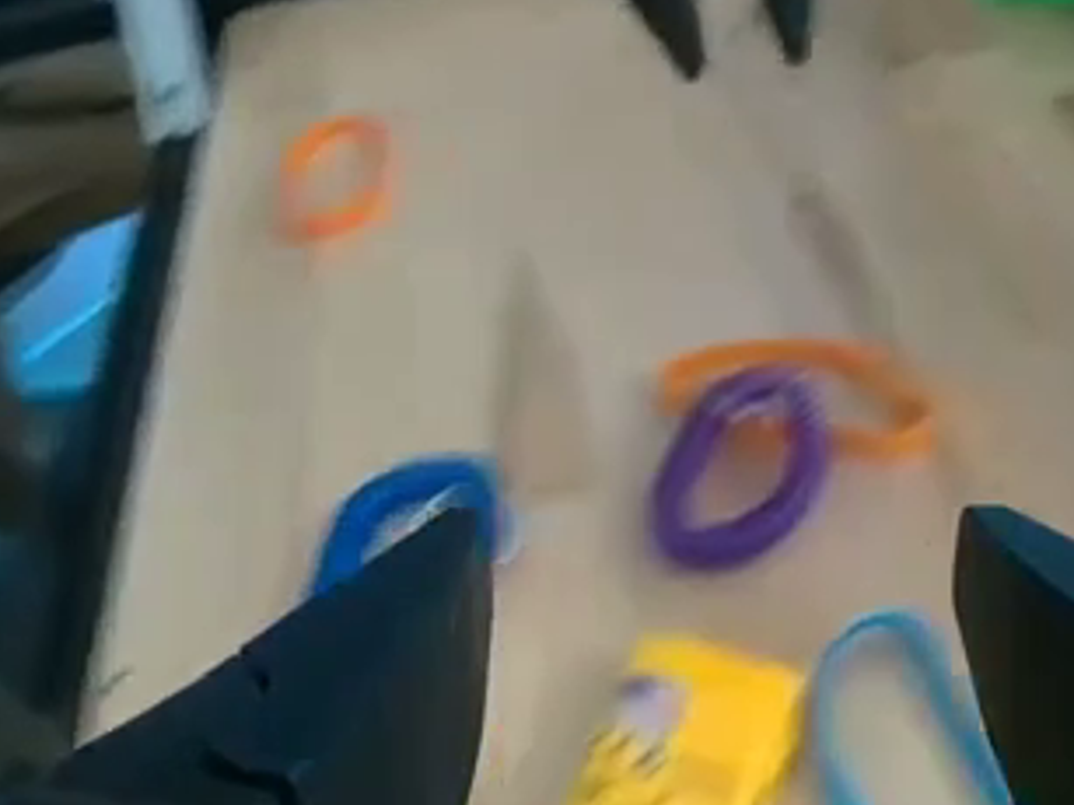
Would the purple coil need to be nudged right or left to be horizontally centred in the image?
Left
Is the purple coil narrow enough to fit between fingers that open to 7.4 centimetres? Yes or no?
Yes
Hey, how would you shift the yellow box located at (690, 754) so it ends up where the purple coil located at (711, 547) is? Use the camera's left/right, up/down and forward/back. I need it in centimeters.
Right: 0.7 centimetres; up: 3.5 centimetres; forward: 4.4 centimetres
